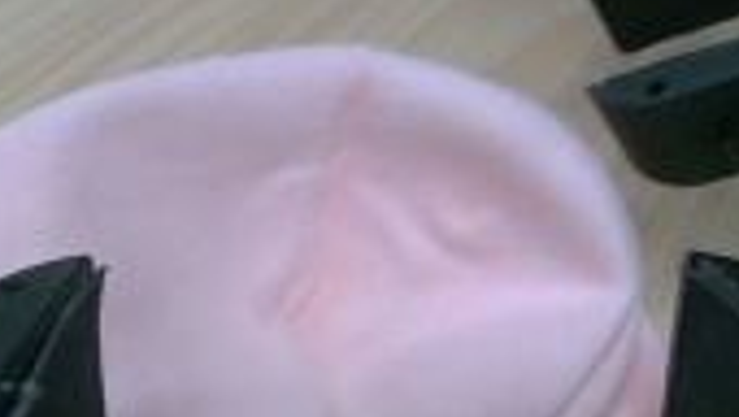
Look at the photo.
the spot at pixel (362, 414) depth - 0.124 metres
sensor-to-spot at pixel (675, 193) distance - 0.181 metres
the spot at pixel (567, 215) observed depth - 0.136 metres
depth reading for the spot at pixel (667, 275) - 0.171 metres
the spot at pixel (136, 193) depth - 0.134 metres
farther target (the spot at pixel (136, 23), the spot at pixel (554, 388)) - the spot at pixel (136, 23)
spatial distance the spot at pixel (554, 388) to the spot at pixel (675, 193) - 0.069 metres
